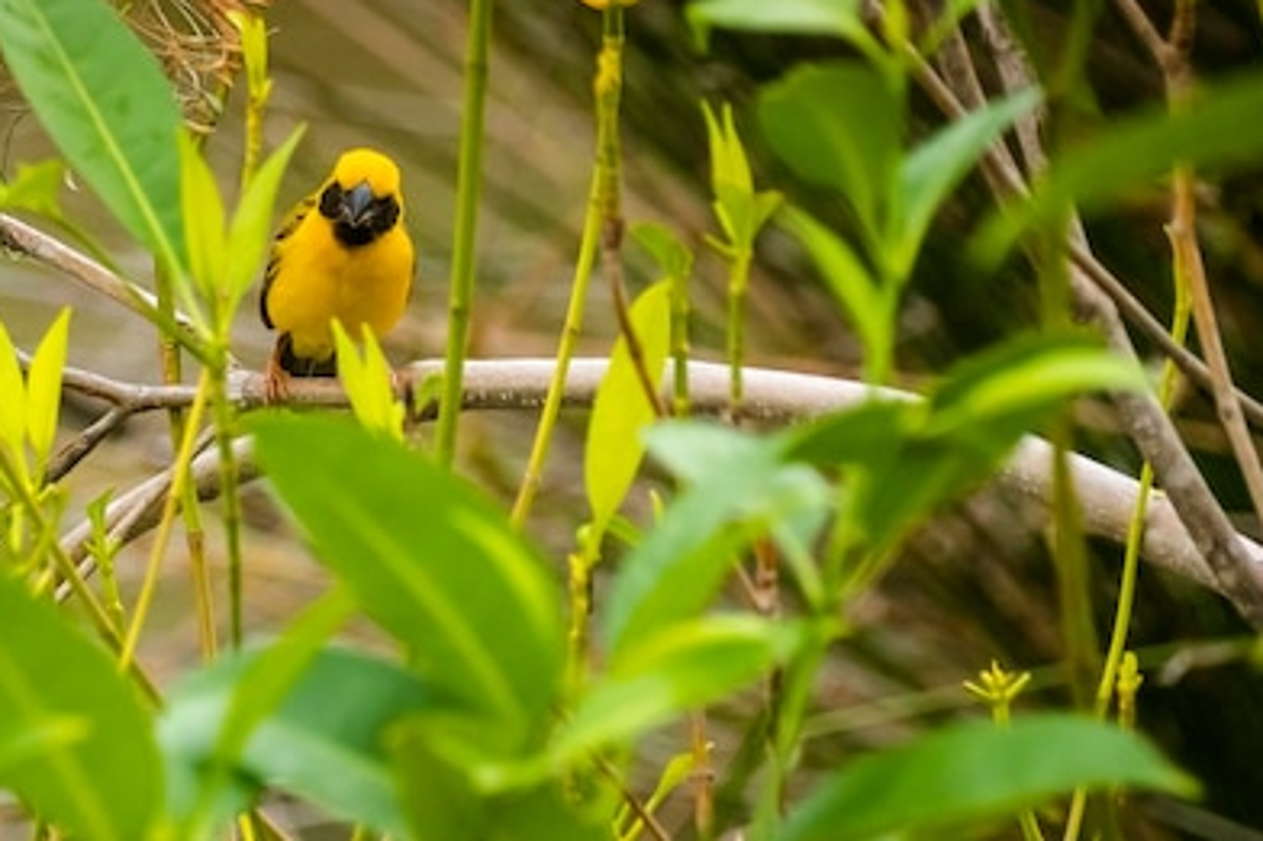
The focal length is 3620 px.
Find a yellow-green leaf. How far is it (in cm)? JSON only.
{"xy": [626, 404], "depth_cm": 135.5}
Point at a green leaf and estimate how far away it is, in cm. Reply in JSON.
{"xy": [91, 91], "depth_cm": 123.6}
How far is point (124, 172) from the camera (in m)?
1.231
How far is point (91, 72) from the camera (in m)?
1.240
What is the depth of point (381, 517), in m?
1.025
